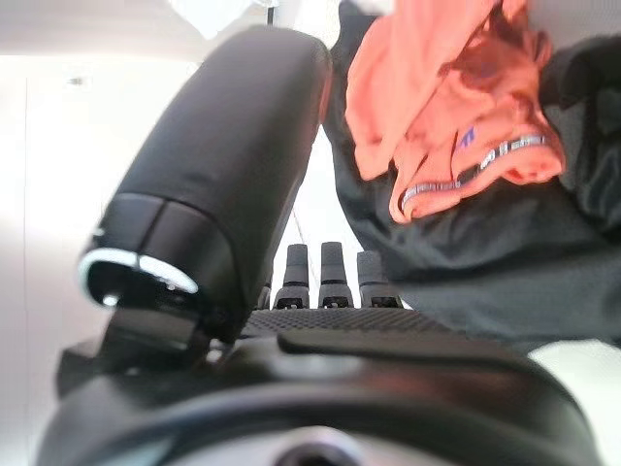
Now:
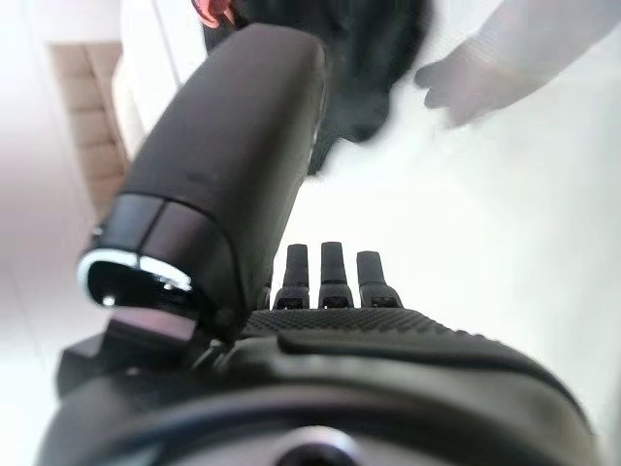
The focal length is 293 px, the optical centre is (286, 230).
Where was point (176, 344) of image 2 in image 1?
on the gripper
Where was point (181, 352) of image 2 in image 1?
on the gripper
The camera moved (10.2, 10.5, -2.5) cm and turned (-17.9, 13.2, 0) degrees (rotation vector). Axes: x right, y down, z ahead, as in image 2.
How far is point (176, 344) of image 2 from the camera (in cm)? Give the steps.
Match in image 1: it moves with the camera, so can't triangulate
Depth by eye ≈ 4.6 cm
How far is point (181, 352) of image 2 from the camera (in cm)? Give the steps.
Match in image 1: it moves with the camera, so can't triangulate
Depth by eye ≈ 4.6 cm
